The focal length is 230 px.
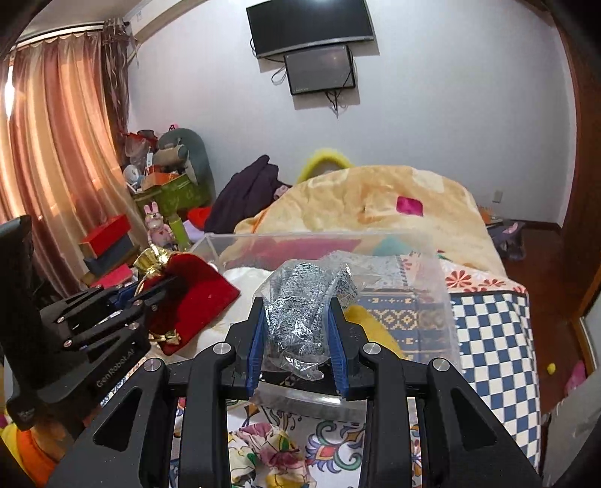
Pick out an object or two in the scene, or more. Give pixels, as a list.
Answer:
- curtain (56,149)
- patterned checked cover (492,337)

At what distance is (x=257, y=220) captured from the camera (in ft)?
2.48

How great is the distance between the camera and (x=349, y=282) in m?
0.13

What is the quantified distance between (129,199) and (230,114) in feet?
3.26

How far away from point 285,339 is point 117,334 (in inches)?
3.77

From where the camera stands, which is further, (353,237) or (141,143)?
(141,143)

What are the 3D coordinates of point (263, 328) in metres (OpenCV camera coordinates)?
(-0.014, 0.037, 0.103)

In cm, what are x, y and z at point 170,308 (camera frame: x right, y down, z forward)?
(-9.2, 4.5, 15.3)

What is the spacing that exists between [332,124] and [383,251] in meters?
1.34

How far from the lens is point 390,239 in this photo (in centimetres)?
21.4

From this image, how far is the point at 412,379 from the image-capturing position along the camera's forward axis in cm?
6.4

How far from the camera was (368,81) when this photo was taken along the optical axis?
1.07 metres

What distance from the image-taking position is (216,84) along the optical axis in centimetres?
128.4

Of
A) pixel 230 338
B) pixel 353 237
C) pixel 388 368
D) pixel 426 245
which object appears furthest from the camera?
pixel 353 237

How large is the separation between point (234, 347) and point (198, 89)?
1877 mm

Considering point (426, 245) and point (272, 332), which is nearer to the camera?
point (272, 332)

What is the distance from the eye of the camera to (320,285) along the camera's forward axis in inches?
5.28

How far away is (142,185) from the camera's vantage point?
4.464ft
